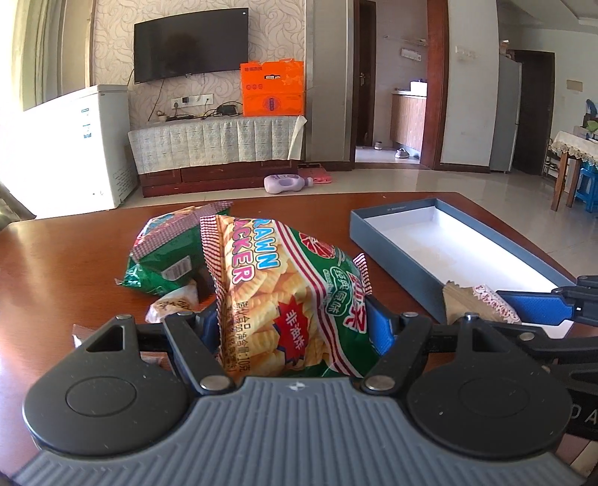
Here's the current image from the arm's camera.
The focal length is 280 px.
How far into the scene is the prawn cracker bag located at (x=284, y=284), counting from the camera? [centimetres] 11 cm
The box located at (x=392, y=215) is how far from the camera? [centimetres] 41 cm
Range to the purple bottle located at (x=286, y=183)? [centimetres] 186 cm
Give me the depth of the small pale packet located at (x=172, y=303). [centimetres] 21 cm
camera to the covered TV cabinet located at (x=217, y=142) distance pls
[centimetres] 177 cm
